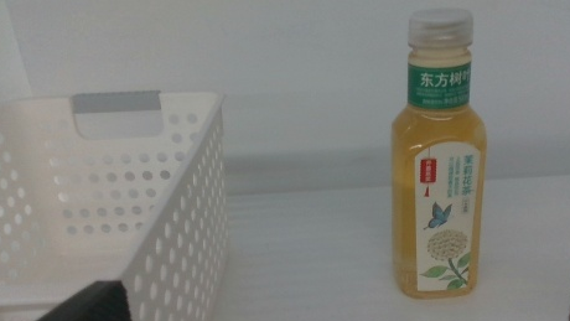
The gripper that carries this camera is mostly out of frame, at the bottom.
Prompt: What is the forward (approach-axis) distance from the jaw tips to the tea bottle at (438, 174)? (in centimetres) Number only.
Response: 24.3

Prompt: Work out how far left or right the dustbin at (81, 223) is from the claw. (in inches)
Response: 8.6 to the left

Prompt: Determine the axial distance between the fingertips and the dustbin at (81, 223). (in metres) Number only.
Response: 0.344

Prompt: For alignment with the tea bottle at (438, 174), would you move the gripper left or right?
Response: right

